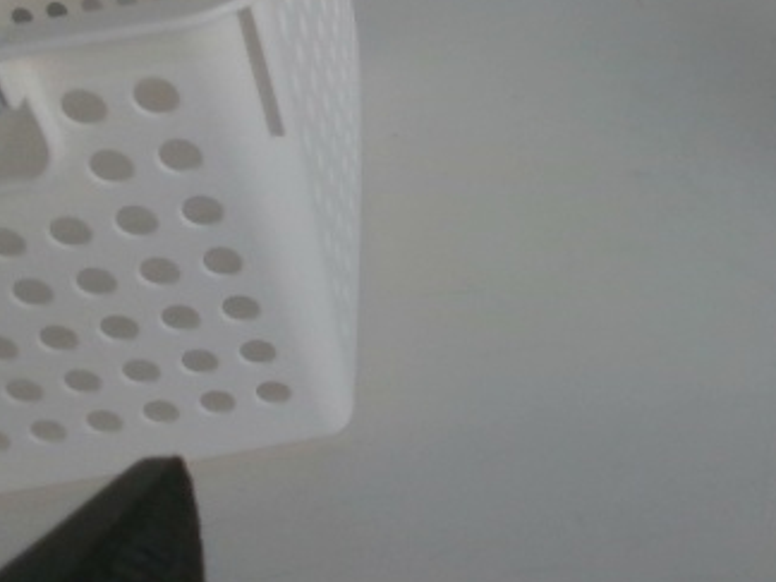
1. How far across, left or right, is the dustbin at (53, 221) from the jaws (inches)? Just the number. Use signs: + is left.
4.3
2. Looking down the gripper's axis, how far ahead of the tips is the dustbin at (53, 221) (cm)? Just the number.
14.0
